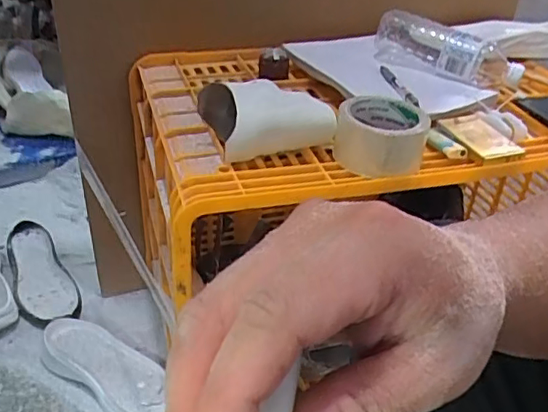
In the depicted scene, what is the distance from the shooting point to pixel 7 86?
1487 millimetres

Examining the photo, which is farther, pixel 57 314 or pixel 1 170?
pixel 1 170

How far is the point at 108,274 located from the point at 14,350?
20.2 cm

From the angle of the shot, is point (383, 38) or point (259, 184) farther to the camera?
point (383, 38)

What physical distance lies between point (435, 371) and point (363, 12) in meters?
0.932

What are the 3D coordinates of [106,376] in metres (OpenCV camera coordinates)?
(-0.271, 0.275, 0.919)

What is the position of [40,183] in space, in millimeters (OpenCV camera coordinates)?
(-564, -55, 1371)

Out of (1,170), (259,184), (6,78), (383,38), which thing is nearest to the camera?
(259,184)

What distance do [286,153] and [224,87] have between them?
0.099 metres

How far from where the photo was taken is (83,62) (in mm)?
853

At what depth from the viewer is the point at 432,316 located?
6.59 inches

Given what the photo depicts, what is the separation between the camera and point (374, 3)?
3.367 ft

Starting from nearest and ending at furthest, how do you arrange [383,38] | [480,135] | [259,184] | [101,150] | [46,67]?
1. [259,184]
2. [480,135]
3. [383,38]
4. [101,150]
5. [46,67]

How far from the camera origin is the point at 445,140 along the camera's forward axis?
664mm

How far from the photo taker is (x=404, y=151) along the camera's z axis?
593 millimetres

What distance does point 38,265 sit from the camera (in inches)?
43.52

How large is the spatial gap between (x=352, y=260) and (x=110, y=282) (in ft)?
3.275

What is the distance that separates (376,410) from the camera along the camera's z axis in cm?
16.5

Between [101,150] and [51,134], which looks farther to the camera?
[51,134]

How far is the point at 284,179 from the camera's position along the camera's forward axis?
59.5 centimetres

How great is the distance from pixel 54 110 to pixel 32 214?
321mm

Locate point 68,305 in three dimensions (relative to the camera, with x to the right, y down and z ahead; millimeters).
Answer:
(-379, 183, 1050)

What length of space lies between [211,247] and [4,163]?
0.597m
